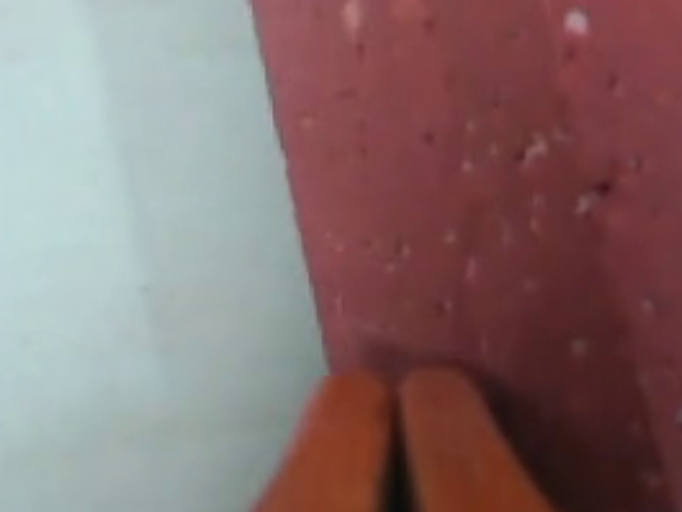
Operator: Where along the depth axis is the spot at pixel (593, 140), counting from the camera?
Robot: 9.9 centimetres.
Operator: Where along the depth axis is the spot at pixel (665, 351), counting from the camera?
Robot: 10.0 centimetres.
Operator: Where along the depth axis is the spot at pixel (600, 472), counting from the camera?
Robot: 10.4 centimetres.
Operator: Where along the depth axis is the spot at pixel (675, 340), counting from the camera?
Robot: 10.1 centimetres.
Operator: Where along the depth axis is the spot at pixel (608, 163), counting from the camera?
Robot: 9.9 centimetres.
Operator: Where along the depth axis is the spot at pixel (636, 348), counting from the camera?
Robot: 9.9 centimetres.
